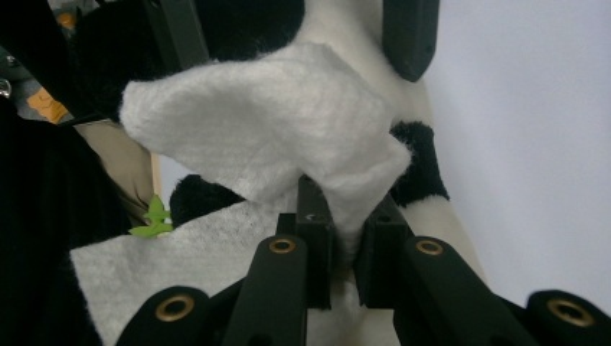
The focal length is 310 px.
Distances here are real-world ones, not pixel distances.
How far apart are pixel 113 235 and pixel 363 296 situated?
0.308 m

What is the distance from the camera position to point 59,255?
271mm

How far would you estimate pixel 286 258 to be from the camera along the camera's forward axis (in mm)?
66

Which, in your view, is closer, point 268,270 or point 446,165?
point 268,270

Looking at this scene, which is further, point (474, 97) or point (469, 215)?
point (474, 97)

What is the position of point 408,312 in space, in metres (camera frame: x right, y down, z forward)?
(0.023, 0.031, 0.069)

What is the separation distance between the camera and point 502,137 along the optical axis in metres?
0.238

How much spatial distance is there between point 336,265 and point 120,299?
0.244ft

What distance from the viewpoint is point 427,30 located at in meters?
0.111

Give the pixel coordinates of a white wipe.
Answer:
[265, 137]

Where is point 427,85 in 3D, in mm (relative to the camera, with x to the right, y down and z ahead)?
(100, -72, 256)

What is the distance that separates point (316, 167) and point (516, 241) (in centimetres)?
20.3

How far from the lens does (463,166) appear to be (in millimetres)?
231

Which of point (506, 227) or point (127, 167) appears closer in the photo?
point (506, 227)

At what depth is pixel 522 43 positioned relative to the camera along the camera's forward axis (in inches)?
10.49

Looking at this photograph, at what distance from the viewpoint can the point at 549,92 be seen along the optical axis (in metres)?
0.249

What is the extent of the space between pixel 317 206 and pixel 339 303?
1.24 inches

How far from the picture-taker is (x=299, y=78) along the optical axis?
67 millimetres
